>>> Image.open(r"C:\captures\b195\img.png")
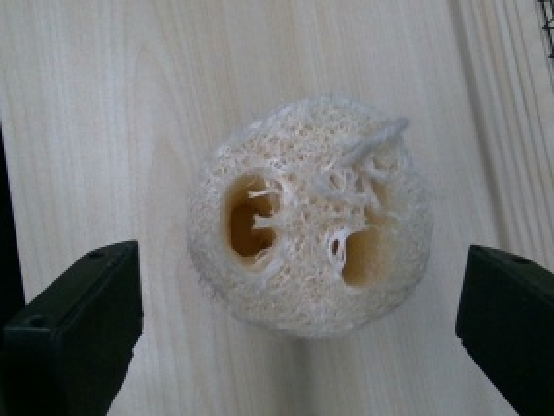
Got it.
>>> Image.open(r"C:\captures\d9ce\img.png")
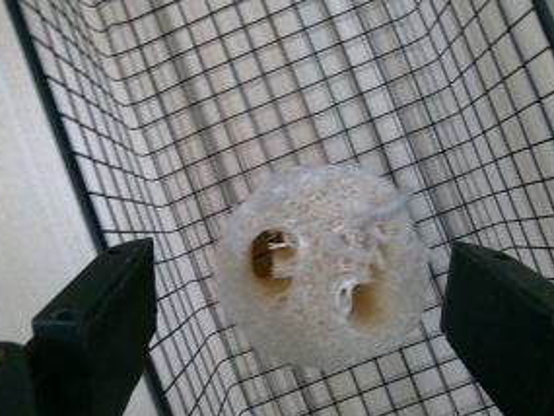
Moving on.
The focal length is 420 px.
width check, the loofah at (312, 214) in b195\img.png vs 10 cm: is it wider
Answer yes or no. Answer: no
